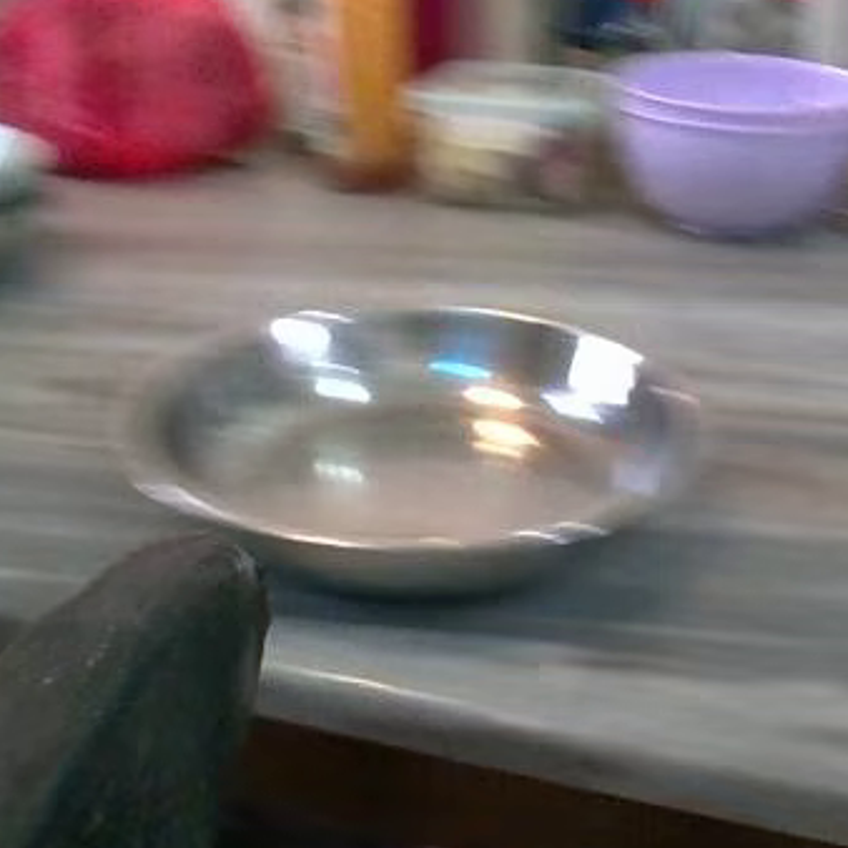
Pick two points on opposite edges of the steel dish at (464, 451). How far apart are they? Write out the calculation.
Actual span ≈ 15.0 cm
Endpoints: (136, 451), (696, 451)
Span in pixels = 696 - 136 = 560 px
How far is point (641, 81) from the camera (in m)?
0.54
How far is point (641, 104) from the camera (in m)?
0.51
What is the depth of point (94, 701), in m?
0.07
